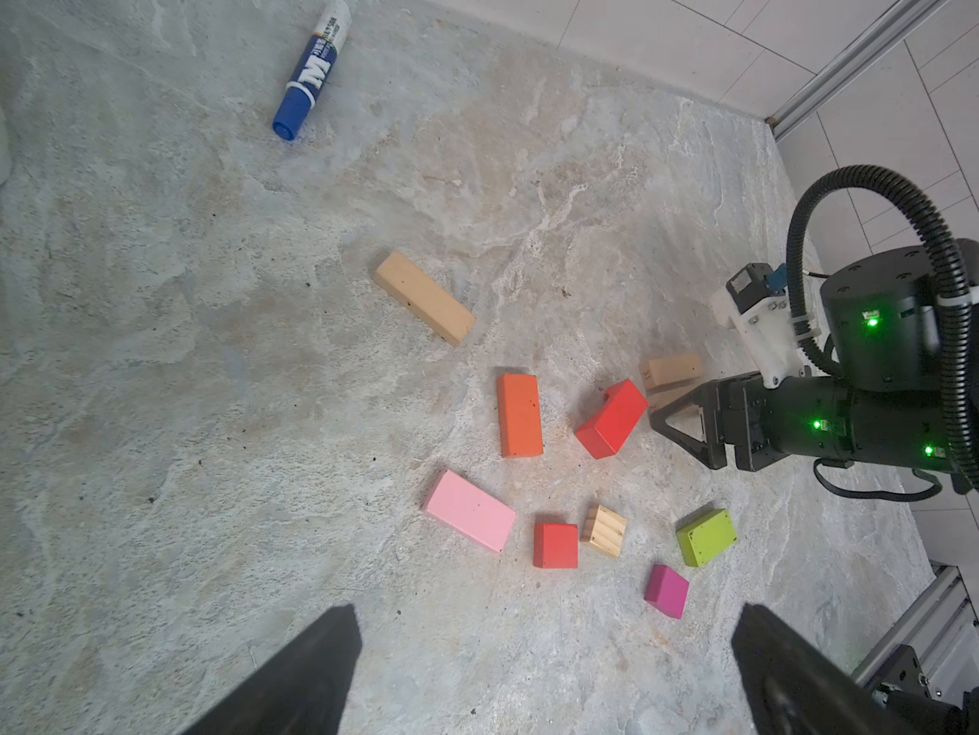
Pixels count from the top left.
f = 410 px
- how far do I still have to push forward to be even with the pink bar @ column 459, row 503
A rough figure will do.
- about 16 cm
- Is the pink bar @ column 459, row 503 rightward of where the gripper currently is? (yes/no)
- no
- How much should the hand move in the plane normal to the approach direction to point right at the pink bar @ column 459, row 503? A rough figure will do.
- left by 6 cm, then down by 10 cm
